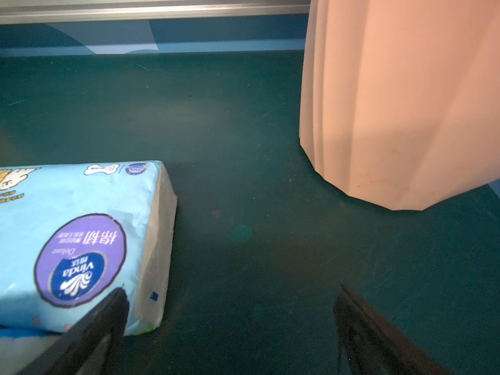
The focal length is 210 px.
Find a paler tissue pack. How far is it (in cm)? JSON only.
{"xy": [36, 237], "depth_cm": 12.5}
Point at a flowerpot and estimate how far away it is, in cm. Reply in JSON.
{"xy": [409, 99], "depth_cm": 11.1}
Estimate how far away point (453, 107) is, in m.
0.10
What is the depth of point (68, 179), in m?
0.15
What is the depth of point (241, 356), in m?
0.14
